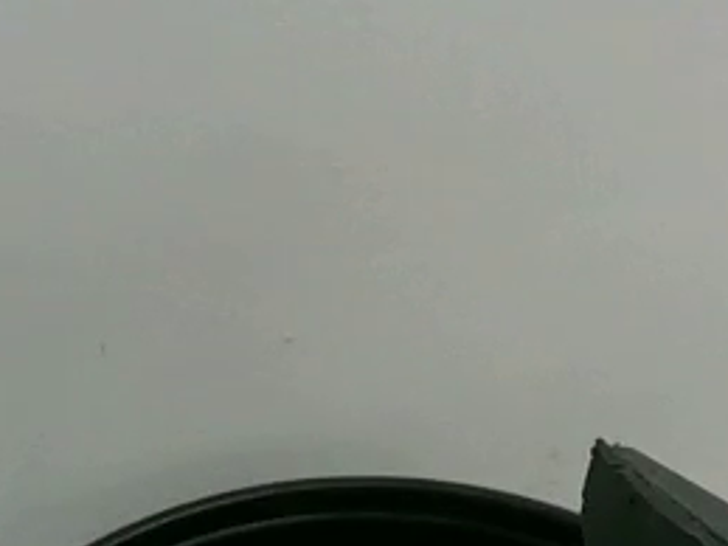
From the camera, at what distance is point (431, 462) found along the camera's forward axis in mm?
395

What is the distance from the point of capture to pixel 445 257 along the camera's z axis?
358mm

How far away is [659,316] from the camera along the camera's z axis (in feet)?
1.369

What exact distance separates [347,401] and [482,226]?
0.072 metres

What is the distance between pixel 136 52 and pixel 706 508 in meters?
0.207

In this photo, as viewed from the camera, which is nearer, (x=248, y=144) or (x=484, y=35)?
(x=248, y=144)

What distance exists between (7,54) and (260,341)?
0.382 ft

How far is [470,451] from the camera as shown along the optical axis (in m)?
0.402

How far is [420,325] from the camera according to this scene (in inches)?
14.34

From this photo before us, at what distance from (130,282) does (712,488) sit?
29.2 cm

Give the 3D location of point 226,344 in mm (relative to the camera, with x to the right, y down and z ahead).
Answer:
(-42, 22, 332)

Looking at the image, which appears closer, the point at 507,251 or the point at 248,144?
the point at 248,144

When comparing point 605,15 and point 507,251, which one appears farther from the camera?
point 507,251

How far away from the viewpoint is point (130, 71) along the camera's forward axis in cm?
28.3

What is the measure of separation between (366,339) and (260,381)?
0.038m

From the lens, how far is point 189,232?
12.21 inches

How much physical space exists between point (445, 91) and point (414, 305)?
0.071 meters

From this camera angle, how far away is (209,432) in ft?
1.124

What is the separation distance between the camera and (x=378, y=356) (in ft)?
1.188

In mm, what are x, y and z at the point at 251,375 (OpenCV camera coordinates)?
(-35, 32, 341)

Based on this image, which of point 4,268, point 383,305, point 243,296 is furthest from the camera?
point 383,305

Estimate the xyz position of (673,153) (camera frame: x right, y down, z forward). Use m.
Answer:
(0.105, -0.040, 0.385)

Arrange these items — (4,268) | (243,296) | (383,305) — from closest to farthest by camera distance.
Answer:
(4,268) < (243,296) < (383,305)
